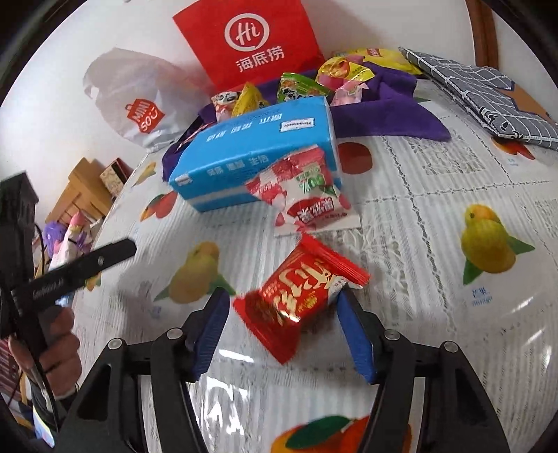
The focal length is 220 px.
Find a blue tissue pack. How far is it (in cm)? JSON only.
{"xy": [210, 175], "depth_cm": 17.1}
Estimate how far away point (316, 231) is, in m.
0.160
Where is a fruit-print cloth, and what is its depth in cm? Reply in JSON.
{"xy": [413, 191], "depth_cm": 14.9}
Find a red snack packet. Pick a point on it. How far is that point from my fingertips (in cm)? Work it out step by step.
Where the fingertips would meet: pixel (285, 296), depth ≈ 12.9 cm
Red snack packet: pixel (309, 280), depth ≈ 11.2 cm
Ahead = object depth − fingertip depth = 11.2 − 12.9 = -1.7 cm
Right of the fingertips ≈ 1.2 cm
Down from the fingertips ≈ -1.3 cm
Total distance = √(ahead² + right² + down²) = √((-1.7)² + 1.2² + (-1.3)²) = 2.5 cm
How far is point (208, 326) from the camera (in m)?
0.078
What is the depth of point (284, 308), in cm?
10.5
